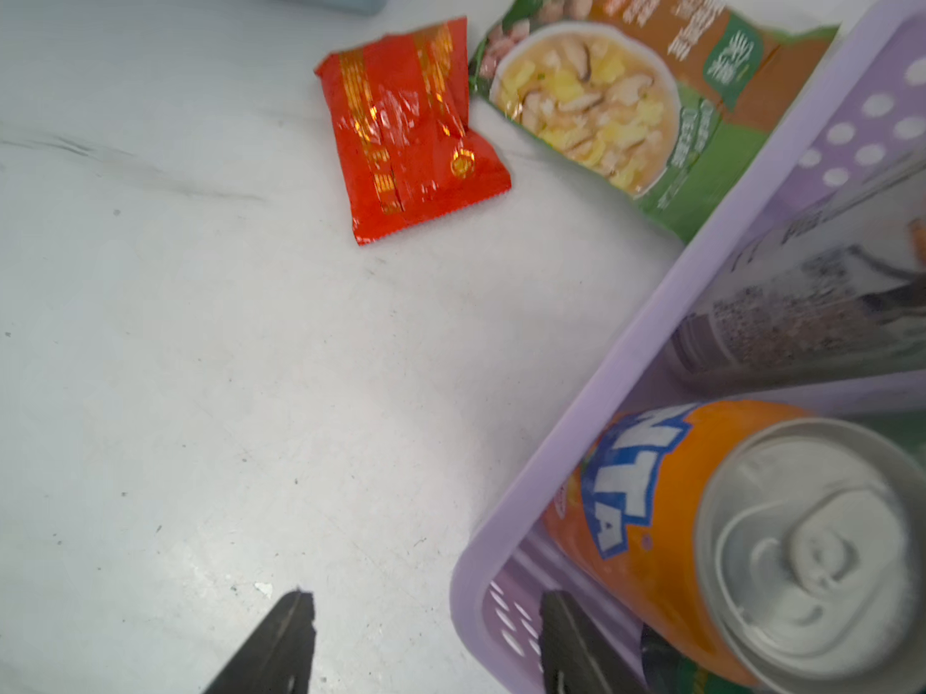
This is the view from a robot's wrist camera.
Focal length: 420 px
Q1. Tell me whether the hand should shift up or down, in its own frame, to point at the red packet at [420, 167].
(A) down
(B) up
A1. B

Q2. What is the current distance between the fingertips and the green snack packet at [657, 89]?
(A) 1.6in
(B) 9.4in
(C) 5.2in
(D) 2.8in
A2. B

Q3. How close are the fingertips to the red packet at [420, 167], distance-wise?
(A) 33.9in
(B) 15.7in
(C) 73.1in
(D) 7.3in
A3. D

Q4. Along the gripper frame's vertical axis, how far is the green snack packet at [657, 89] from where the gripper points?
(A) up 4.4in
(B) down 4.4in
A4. A

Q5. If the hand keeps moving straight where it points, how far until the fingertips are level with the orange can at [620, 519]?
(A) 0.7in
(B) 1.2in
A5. A

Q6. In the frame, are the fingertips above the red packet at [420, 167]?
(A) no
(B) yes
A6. A

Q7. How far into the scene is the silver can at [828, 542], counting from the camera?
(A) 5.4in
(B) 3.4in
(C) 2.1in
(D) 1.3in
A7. B

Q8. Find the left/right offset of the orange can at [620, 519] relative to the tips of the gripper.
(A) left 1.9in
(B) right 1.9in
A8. B

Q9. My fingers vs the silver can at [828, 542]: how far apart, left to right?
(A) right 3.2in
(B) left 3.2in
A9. A

